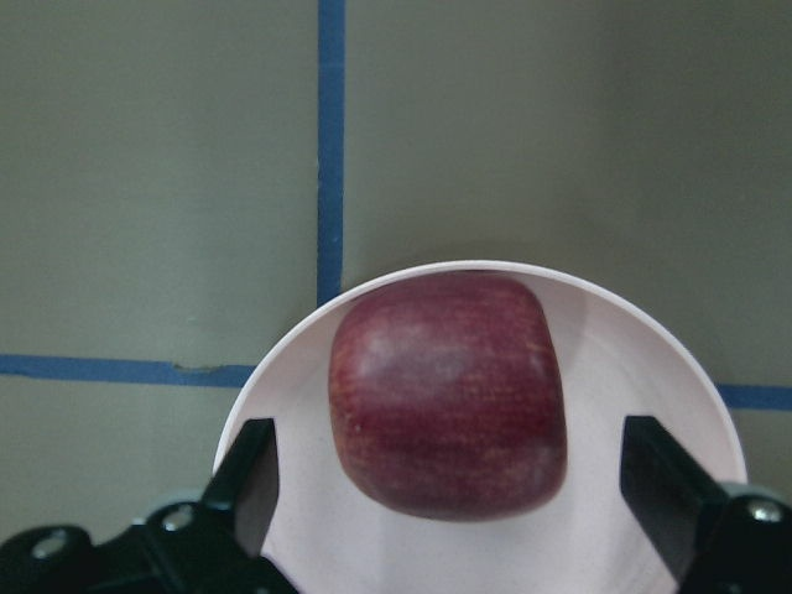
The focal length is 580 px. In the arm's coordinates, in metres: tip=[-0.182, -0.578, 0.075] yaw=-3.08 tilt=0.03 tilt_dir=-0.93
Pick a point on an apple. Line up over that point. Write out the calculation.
Apple: pixel (443, 386)
Where the gripper would land: (447, 435)
Gap right in the image ≈ -0.001 m
Gap up in the image ≈ 0.016 m
Image right, in the arm's axes = (cos(yaw), sin(yaw)) = (cos(-3.08), sin(-3.08)) = (-0.998, -0.062)
Image up, in the arm's axes = (-sin(yaw), cos(yaw)) = (0.062, -0.998)
Move = gap right × image right + gap up × image up = -0.001 × (-0.998, -0.062) + 0.016 × (0.062, -0.998) = (0.002, -0.016) m
New position = tip + move = (-0.182, -0.578) + (0.002, -0.016) = (-0.180, -0.594) m
Distance to move = √(0.002² + (-0.016)²) = 0.016 m
Lined up before moving (within 0.02 m)? 0.016 < 0.02, so yes
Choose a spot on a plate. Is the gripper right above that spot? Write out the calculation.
Plate: pixel (337, 543)
Where the gripper would land: (447, 435)
Gap right in the image ≈ -0.044 m
Gap up in the image ≈ -0.077 m
Image right, in the arm's axes = (cos(yaw), sin(yaw)) = (cos(-3.08), sin(-3.08)) = (-0.998, -0.062)
Image up, in the arm's axes = (-sin(yaw), cos(yaw)) = (0.062, -0.998)
Move = gap right × image right + gap up × image up = -0.044 × (-0.998, -0.062) + (-0.077) × (0.062, -0.998) = (0.039, 0.080) m
New position = tip + move = (-0.182, -0.578) + (0.039, 0.080) = (-0.143, -0.498) m
Distance to move = √(0.039² + 0.080²) = 0.089 m
Lined up (within 0.02 m)? 0.089 ≥ 0.02, so no
